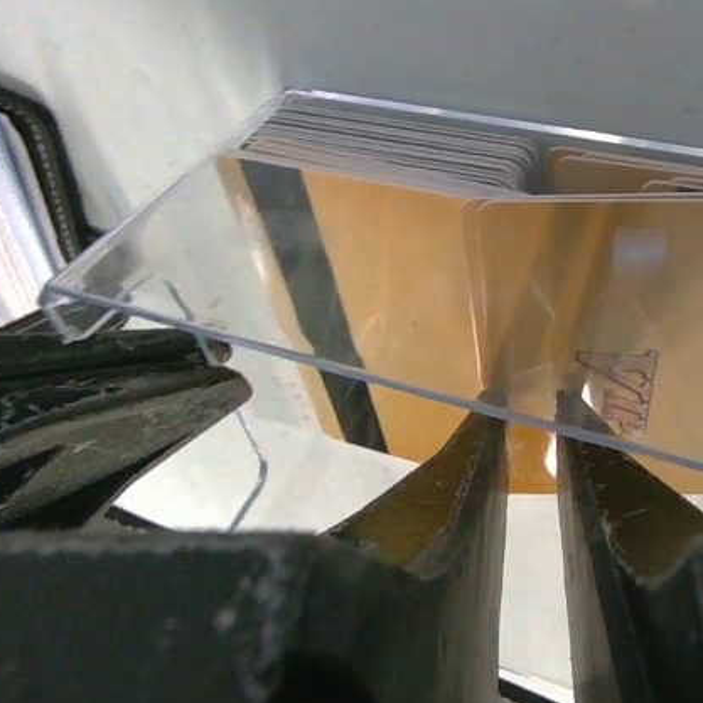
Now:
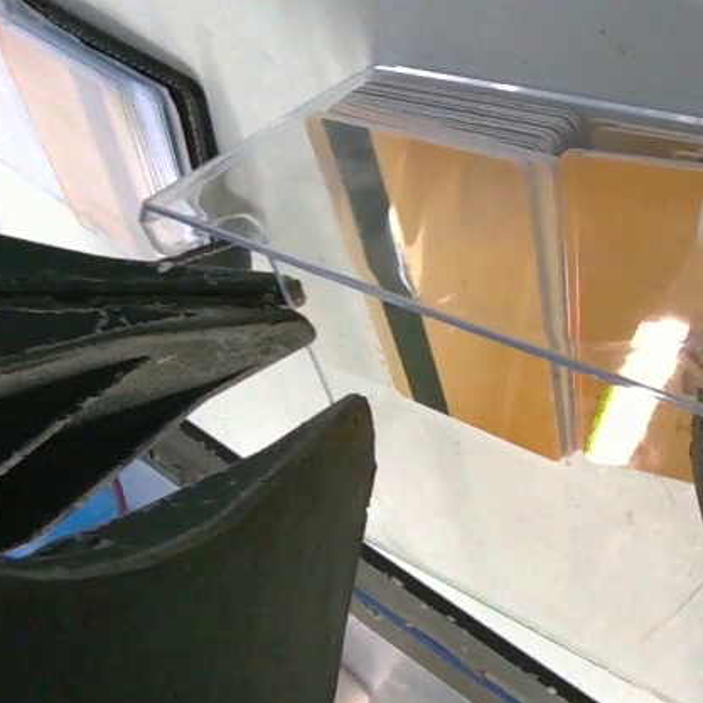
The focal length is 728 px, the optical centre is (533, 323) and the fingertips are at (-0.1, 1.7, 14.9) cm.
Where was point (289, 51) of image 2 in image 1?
[167, 67]
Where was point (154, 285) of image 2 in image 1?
[61, 361]
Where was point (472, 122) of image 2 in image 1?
[416, 155]
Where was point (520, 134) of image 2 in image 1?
[476, 168]
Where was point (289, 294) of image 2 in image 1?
[210, 350]
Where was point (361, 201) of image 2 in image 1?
[290, 250]
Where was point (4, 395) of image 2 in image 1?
out of view
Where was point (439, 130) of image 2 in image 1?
[379, 167]
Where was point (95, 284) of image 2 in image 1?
out of view
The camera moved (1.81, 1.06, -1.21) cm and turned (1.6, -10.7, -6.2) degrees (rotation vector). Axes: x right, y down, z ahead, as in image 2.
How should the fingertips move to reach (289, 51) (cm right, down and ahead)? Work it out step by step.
Same point in image 1: (167, 67)
Lens distortion: small
With the camera's turn undone = (167, 67) rotated by (-1.6, 10.7, 6.2) degrees = (352, 78)
Disparity in x = 352 - 289 = 63 px
Pixels from centre = 352 - 533 = -181 px
Depth = (focal length * move right - pixels from centre * move ahead) / disparity = (728 * 1.81 - (-181) * (-1.21)) / 63 = (1317.68 - 219.01) / 63 = 1098.67 / 63 = 17.4 cm
Right of the camera = (x - centre x) * depth / focal length = (289 - 533) * 17.4 / 728 = -5.8 cm
Down from the camera = (y - centre y) * depth / focal length = (51 - 323) * 17.4 / 728 = -6.5 cm
From the fingertips = (right, down, depth) - fingertips = (-5.8, -6.5, 17.4) - (-0.1, 1.7, 14.9) = (-5.7, -8.2, 2.5) cm
Between the fingers? no
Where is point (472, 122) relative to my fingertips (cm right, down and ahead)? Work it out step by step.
Same point in image 1: (416, 155)
Lens distortion: small
With the camera's turn undone = (416, 155) rotated by (-1.6, 10.7, 6.2) degrees = (570, 174)
Disparity in x = 570 - 472 = 98 px
Pixels from centre = 570 - 533 = 37 px
Depth = (focal length * move right - pixels from centre * move ahead) / disparity = (728 * 1.81 - 37 * (-1.21)) / 98 = (1317.68 - (-44.77)) / 98 = 1362.45 / 98 = 13.9 cm
Right of the camera = (x - centre x) * depth / focal length = (472 - 533) * 13.9 / 728 = -1.2 cm
Down from the camera = (y - centre y) * depth / focal length = (122 - 323) * 13.9 / 728 = -3.8 cm
From the fingertips = (right, down, depth) - fingertips = (-1.2, -3.8, 13.9) - (-0.1, 1.7, 14.9) = (-1.1, -5.5, -1.0) cm
Between the fingers? no
